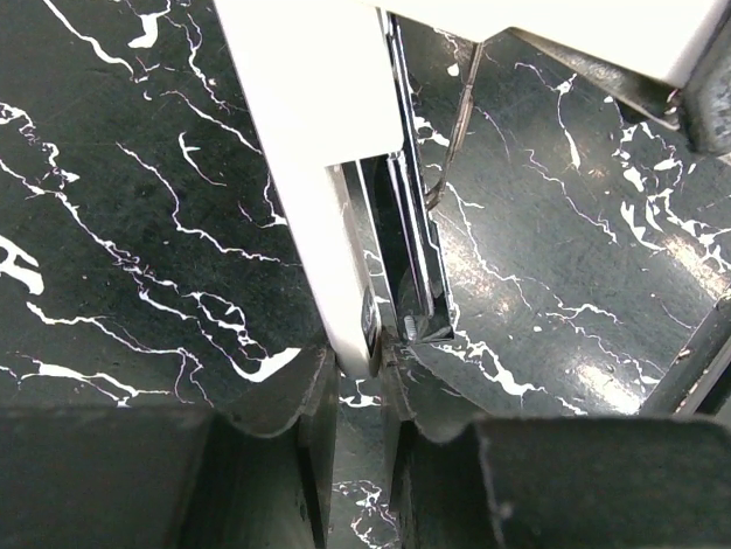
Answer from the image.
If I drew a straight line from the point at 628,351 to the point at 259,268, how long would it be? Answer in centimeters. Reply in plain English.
Somewhere around 20.0 centimeters.
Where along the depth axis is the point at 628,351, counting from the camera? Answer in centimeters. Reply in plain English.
About 24.5 centimeters from the camera.
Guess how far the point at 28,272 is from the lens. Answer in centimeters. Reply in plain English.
18.5 centimeters.
